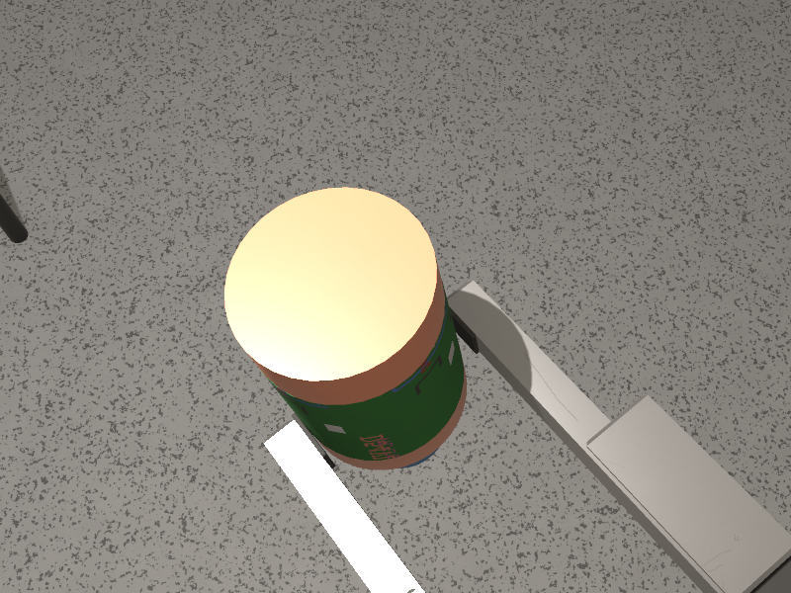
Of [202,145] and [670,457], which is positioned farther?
[202,145]

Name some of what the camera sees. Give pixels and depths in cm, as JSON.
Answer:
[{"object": "bottle", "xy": [351, 325], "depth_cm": 18.9}]

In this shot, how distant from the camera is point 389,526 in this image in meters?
1.179

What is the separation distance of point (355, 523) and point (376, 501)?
39.48 inches

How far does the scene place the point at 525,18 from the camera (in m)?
1.561

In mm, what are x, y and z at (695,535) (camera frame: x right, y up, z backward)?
(67, -54, -200)

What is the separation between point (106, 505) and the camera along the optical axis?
1186 millimetres

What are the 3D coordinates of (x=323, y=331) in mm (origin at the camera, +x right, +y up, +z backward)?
(-15, -7, -190)

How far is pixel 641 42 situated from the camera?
1540 millimetres

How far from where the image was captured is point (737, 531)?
19.8 cm

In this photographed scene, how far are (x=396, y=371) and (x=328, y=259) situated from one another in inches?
1.15

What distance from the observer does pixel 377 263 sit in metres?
0.195

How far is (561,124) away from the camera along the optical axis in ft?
4.802

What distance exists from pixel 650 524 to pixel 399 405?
0.210 feet

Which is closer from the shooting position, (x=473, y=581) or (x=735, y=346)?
(x=473, y=581)

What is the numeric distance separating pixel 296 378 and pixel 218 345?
1127mm

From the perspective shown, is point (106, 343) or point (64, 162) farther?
point (64, 162)

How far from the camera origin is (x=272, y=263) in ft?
0.654
